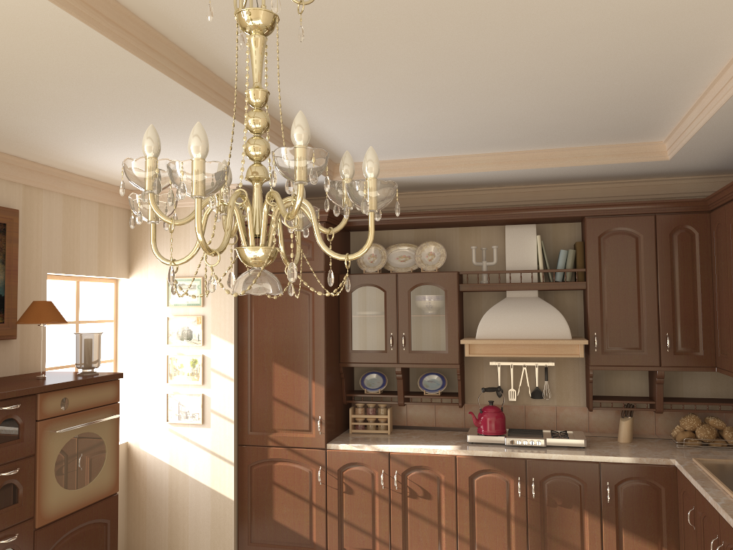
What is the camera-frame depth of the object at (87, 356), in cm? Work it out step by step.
Opposite edges: (88, 332), (88, 375)
Real size across the line of sight ≈ 22.4 cm
Size in the image = 375 - 332 = 43 px
Focal length ≈ 630 px
Depth = focal length × real size / size in the image = 630 × 22.4 / 43 = 328.2 cm
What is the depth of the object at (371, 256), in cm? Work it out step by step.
Opposite edges: (362, 270), (384, 248)
Real size across the line of sight ≈ 21.6 cm
Size in the image = √((384 - 362)² + (270 - 248)²) = 31 px
Depth = focal length × real size / size in the image = 630 × 21.6 / 31 = 439.0 cm
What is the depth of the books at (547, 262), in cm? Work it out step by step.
Opposite edges: (541, 241), (553, 282)
Real size across the line of sight ≈ 27.8 cm
Size in the image = √((553 - 541)² + (282 - 241)²) = 43 px
Depth = focal length × real size / size in the image = 630 × 27.8 / 43 = 407.3 cm
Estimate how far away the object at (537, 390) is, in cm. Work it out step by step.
Opposite edges: (536, 365), (538, 399)
Real size across the line of sight ≈ 22.4 cm
Size in the image = √((538 - 536)² + (399 - 365)²) = 34 px
Depth = focal length × real size / size in the image = 630 × 22.4 / 34 = 415.1 cm
